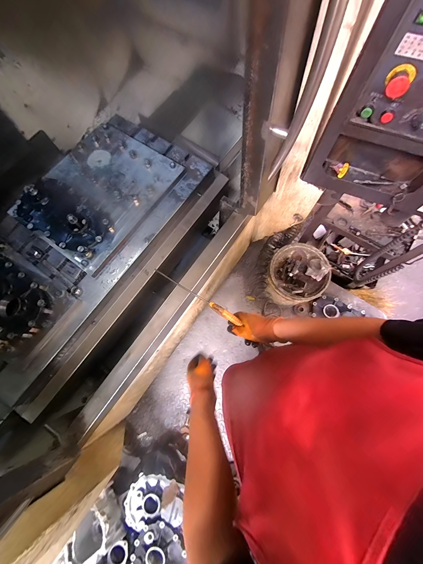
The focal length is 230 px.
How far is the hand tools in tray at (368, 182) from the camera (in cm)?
77.8
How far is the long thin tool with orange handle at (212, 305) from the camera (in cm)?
64.2
